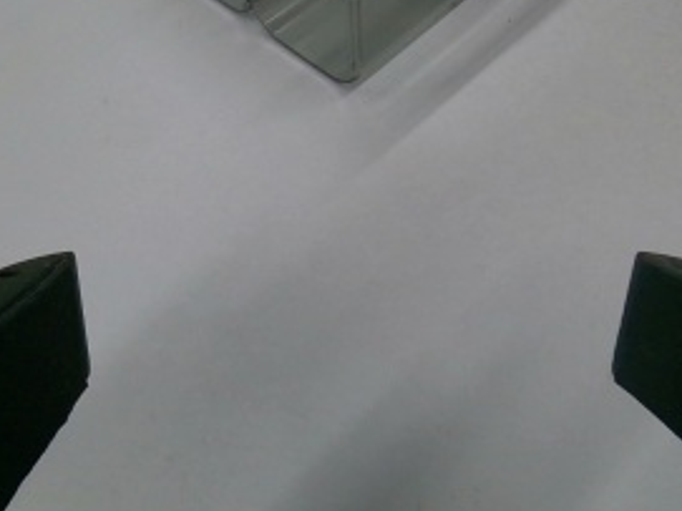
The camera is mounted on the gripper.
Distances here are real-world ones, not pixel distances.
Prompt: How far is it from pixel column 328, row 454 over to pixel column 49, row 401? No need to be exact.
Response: Close to 9 cm.

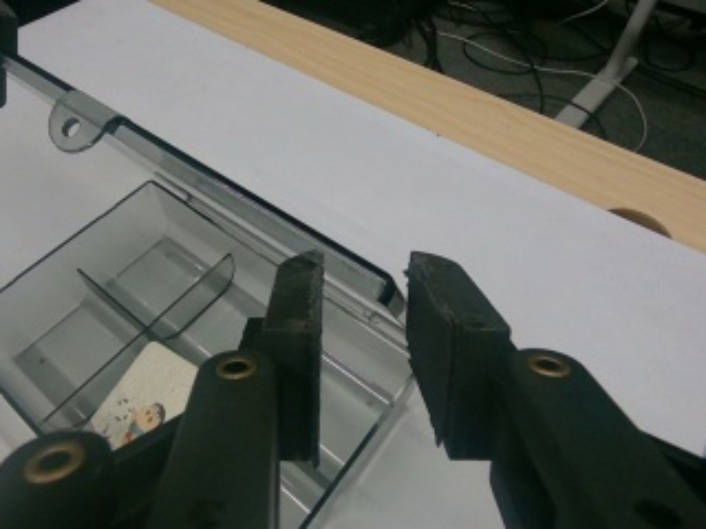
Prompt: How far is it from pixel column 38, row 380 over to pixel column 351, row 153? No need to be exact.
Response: Close to 24 cm.

